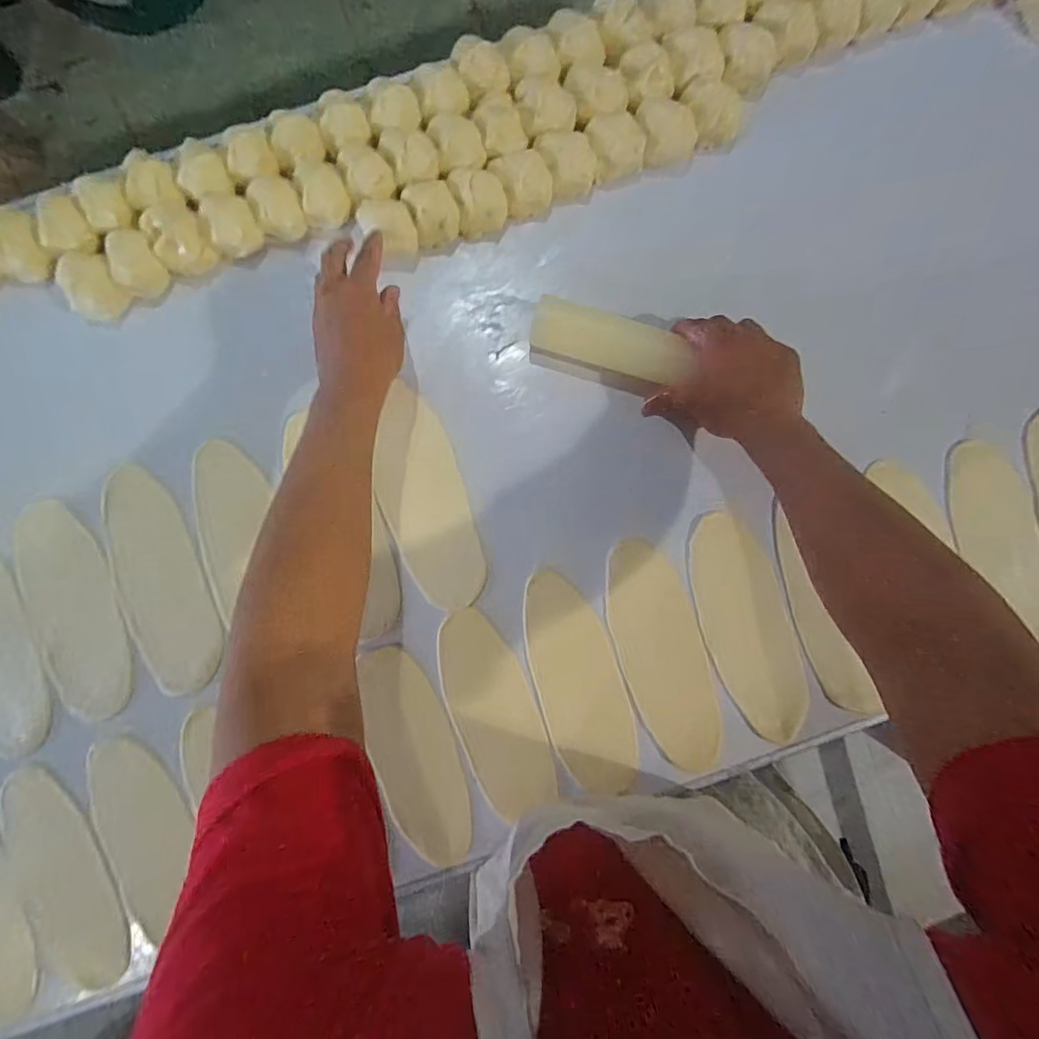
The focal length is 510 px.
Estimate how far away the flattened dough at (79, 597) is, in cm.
51.9
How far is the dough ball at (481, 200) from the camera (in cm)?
51.3
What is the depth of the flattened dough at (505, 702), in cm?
52.6
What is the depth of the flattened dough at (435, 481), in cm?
52.4
